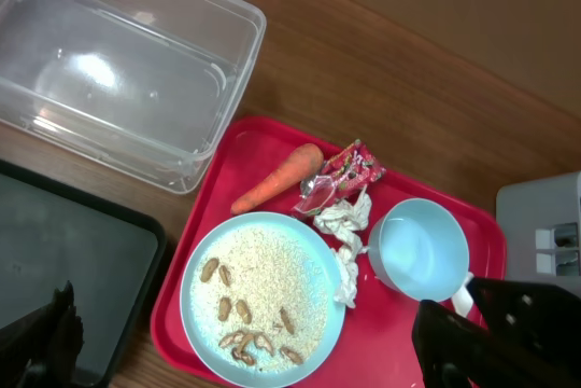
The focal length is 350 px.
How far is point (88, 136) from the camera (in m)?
0.384
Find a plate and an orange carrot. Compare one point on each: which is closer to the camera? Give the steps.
Plate: at (228, 370), depth ≈ 35.9 cm
Orange carrot: at (302, 163), depth ≈ 41.2 cm
Depths: 35.9 < 41.2
Answer: plate
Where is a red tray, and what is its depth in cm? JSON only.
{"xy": [371, 360], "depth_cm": 40.4}
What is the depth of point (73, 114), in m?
0.322
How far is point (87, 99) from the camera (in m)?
0.412
